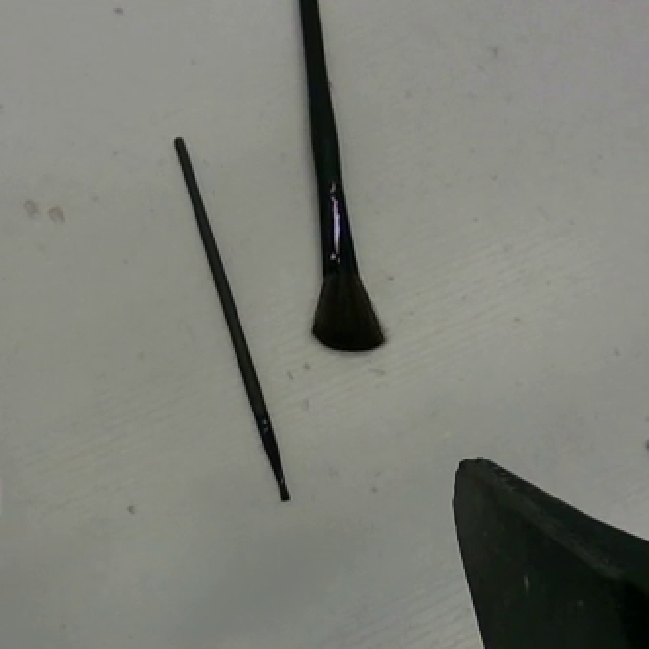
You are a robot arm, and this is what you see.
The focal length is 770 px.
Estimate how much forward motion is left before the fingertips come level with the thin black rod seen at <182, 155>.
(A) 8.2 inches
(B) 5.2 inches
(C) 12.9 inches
(A) 8.2 inches
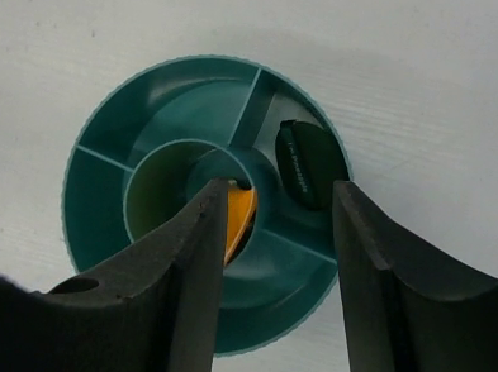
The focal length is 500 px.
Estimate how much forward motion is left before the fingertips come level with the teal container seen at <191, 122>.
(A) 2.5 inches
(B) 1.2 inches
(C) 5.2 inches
(C) 5.2 inches
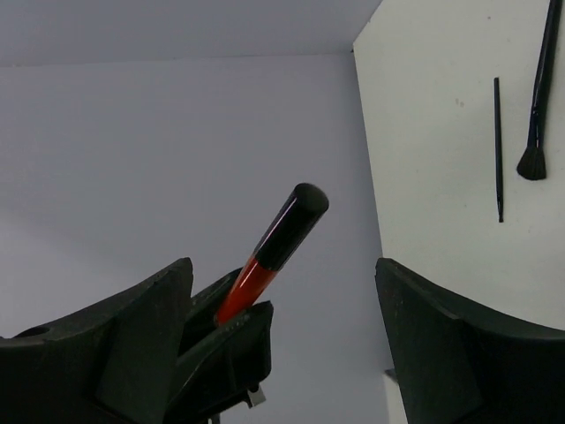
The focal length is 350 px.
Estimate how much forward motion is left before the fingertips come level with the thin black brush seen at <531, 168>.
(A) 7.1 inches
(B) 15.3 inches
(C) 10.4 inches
(A) 7.1 inches
